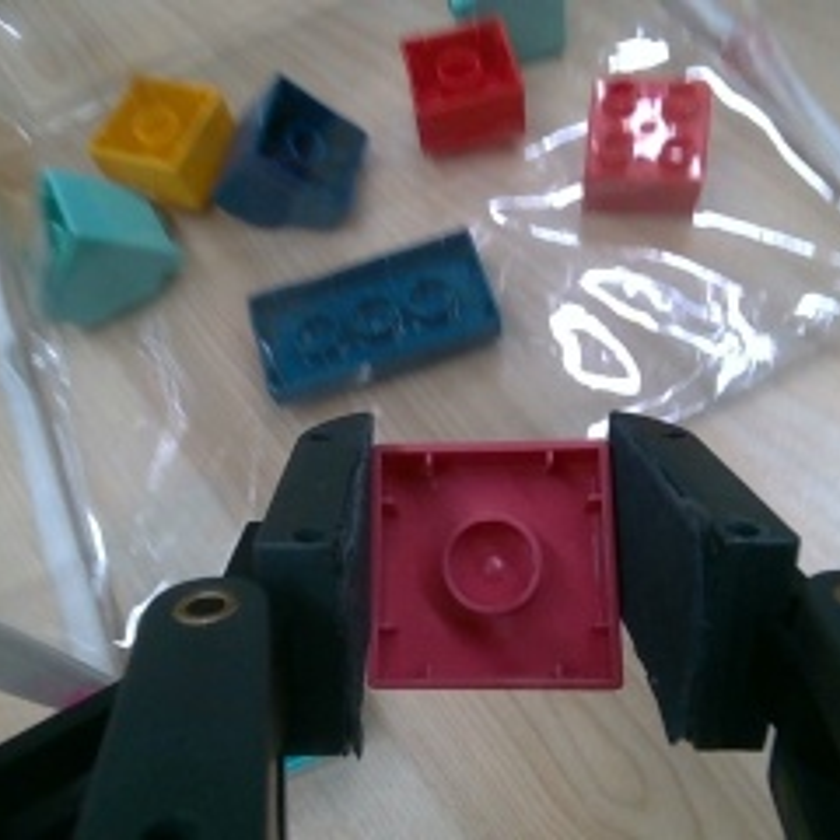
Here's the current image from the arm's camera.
### depth from camera for the blue brick at pixel (362, 323)
Reply in plain English.
0.206 meters.

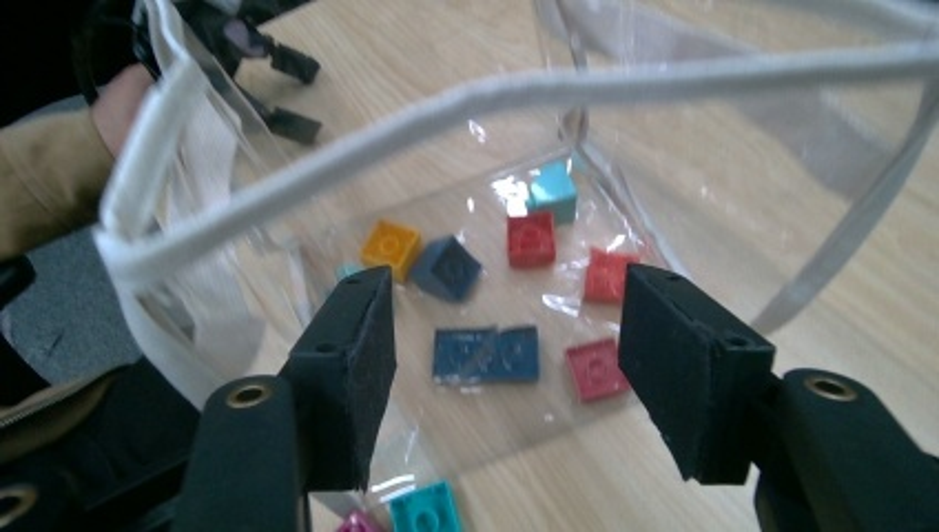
### depth from camera for the teal square brick at pixel (552, 191)
Reply in plain English.
0.321 meters.

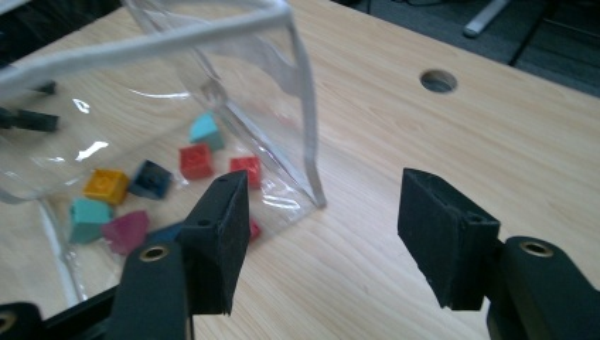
### depth from camera for the teal square brick at pixel (91, 211)
Reply in plain English.
0.302 meters.

